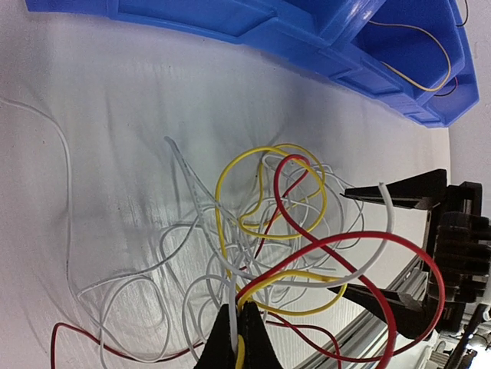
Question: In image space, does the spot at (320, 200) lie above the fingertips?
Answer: yes

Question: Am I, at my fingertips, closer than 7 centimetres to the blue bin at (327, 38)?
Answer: no

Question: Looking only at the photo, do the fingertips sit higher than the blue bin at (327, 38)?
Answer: no

